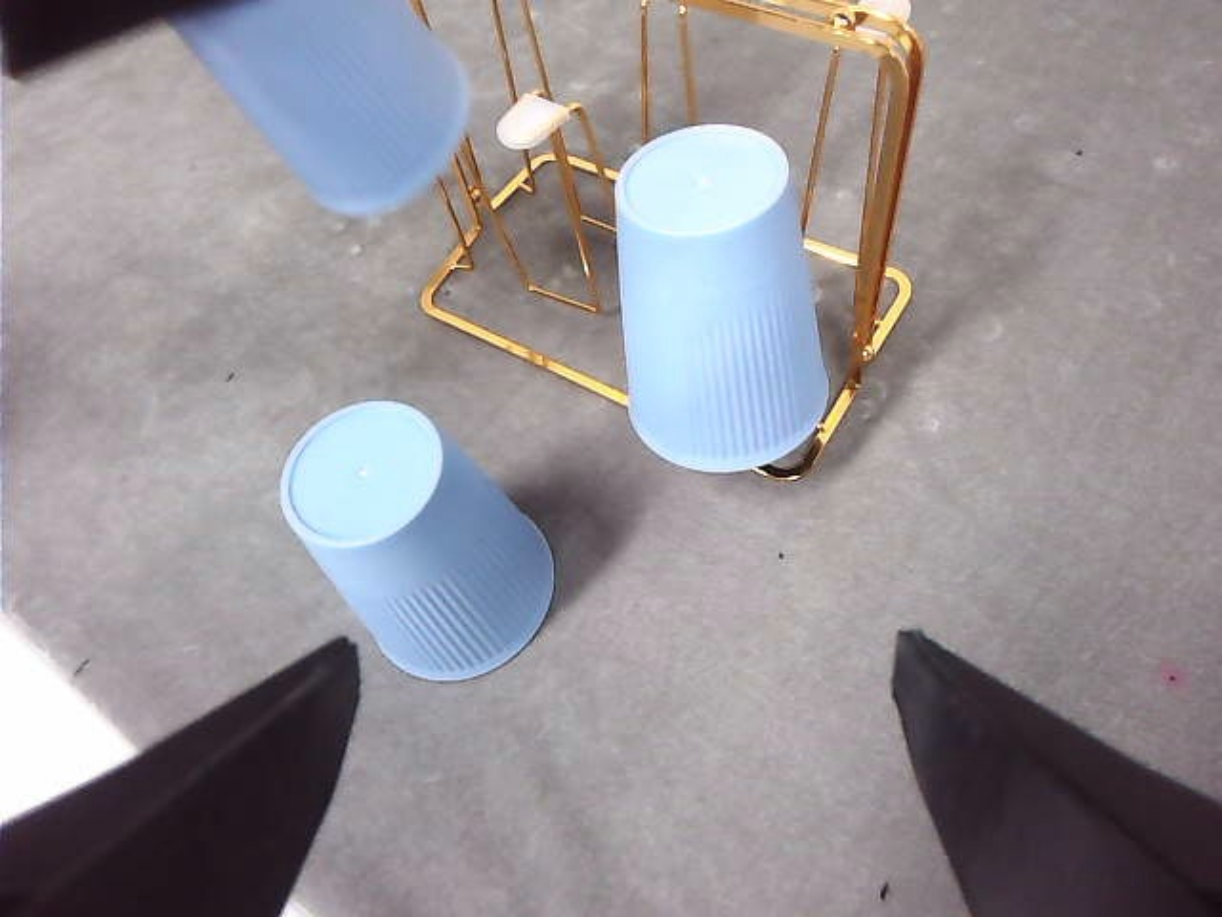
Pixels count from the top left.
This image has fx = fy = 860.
Width-wise, the blue cup at (443, 568) comes in at 6.6 centimeters.
From the lens, the blue cup at (443, 568) is about 29.9 centimeters away.
